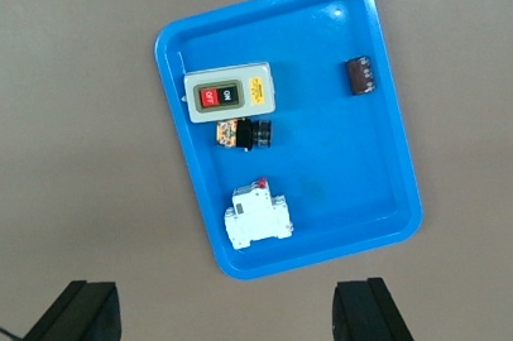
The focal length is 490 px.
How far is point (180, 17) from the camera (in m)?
0.60
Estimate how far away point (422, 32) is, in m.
0.60
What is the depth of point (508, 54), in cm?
60.3
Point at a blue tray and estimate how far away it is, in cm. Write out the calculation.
Location: (336, 159)
Edge pixels: (184, 156), (396, 102)
Apparent span = sqrt((396 - 184)**2 + (156 - 102)**2) = 219 px
Real span ~ 26.3 cm
Depth = focal length * real span / apparent span = 490 * 26.3 / 219 = 58.8 cm
